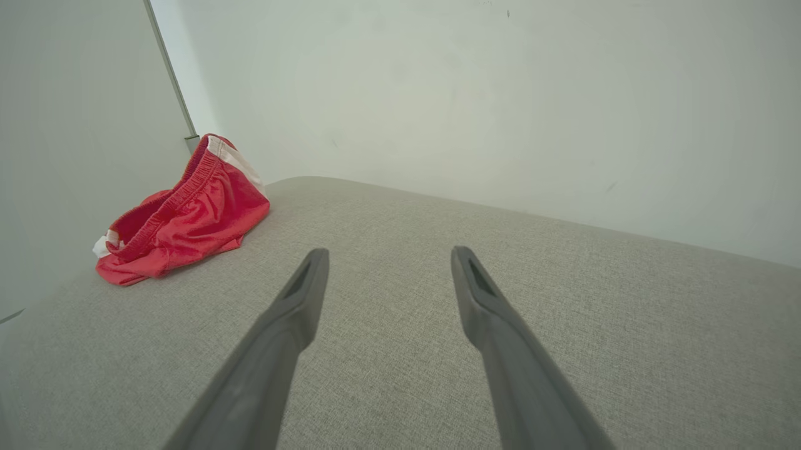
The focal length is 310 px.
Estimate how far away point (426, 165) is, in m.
0.634
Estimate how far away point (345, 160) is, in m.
0.749
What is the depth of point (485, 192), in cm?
58.9
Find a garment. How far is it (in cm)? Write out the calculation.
Pixel: (181, 218)
Edge pixels: (124, 285), (248, 164)
Size in the image = √((248 - 124)² + (285 - 164)²) = 173 px
True size ≈ 20.1 cm
Depth = focal length · true size / size in the image = 310 · 20.1 / 173 = 36.0 cm
